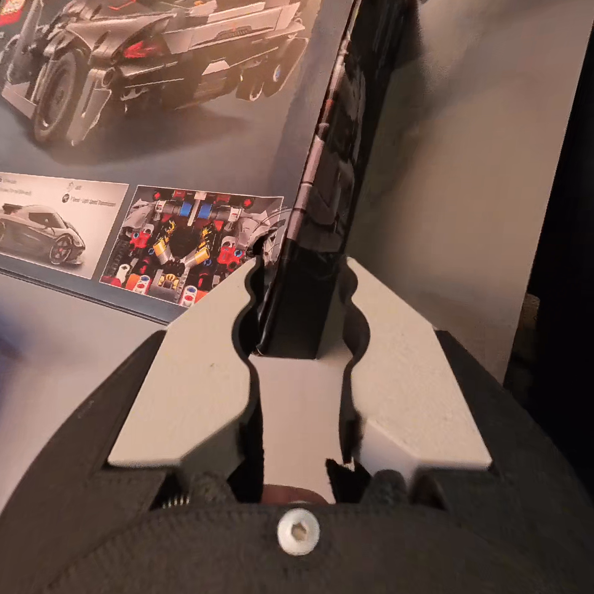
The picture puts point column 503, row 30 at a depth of 20 centimetres.
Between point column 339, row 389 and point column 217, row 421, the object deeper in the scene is point column 339, row 389.
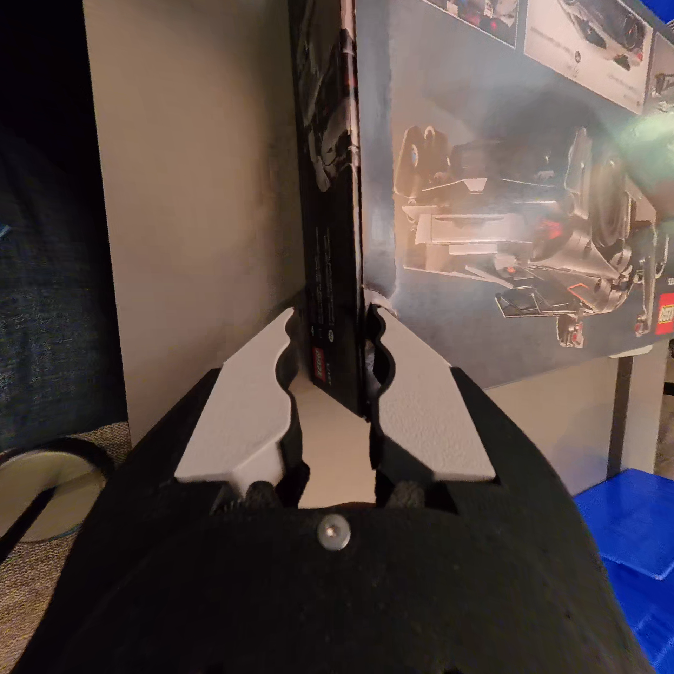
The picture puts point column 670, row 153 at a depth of 25 centimetres.
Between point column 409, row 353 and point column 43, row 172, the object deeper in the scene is point column 43, row 172.
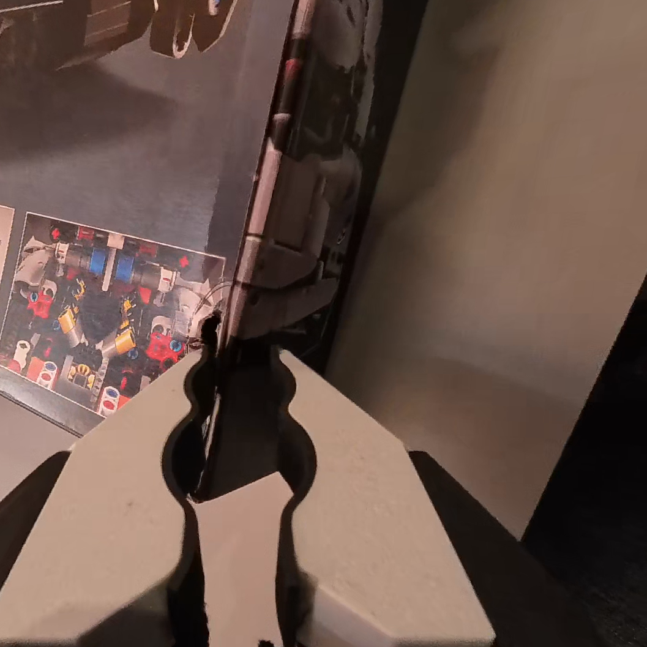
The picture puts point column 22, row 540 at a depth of 6 centimetres.
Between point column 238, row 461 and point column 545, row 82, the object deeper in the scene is point column 545, row 82.
